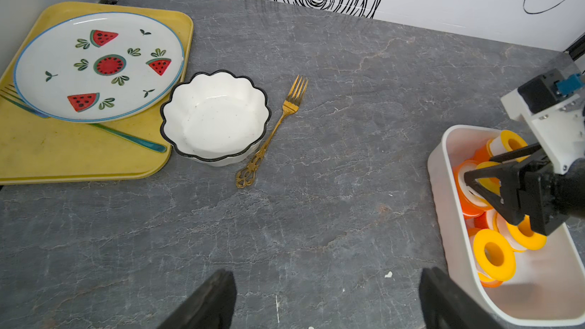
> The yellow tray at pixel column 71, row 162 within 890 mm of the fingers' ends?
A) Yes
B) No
A)
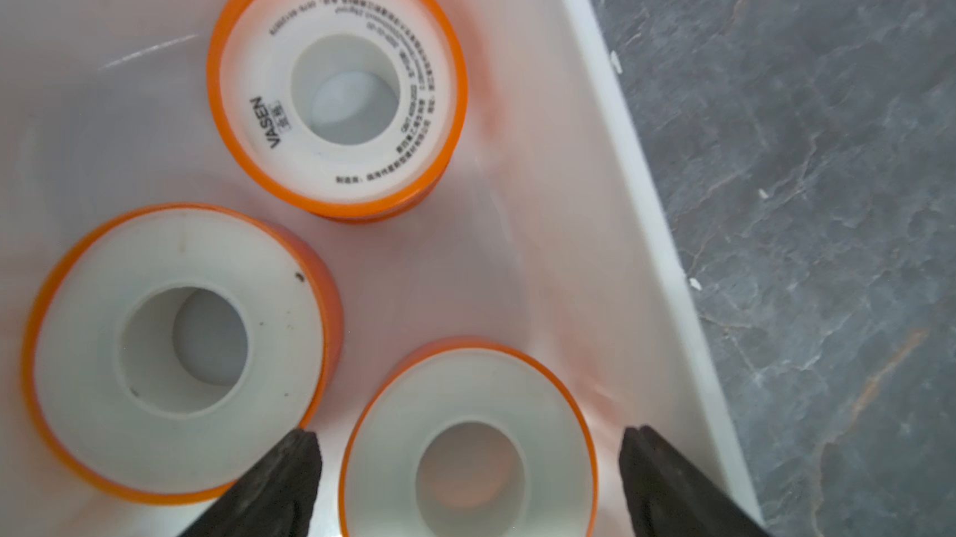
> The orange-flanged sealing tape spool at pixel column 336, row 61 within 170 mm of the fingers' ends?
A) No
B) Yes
B)
